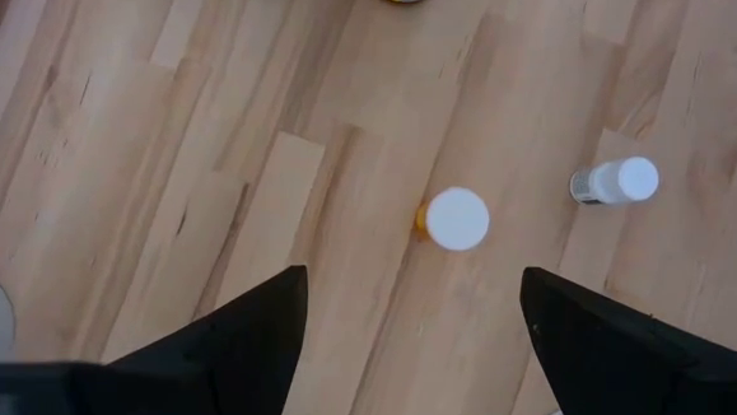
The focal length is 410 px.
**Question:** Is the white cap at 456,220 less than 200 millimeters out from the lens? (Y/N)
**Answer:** N

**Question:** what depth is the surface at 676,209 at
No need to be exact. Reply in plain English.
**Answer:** The surface at 676,209 is at a depth of 37 centimeters.

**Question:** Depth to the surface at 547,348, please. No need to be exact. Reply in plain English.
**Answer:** The range from the camera to the surface at 547,348 is 9 centimeters.

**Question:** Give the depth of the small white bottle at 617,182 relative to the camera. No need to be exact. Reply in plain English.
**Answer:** From the lens, the small white bottle at 617,182 is about 31 centimeters away.

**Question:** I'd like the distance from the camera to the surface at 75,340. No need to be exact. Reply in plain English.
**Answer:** The z-distance from the camera to the surface at 75,340 is 34 centimeters.

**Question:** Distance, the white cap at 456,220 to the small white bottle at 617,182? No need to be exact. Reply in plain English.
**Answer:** As the crow flies, the white cap at 456,220 to the small white bottle at 617,182 is 13 centimeters.

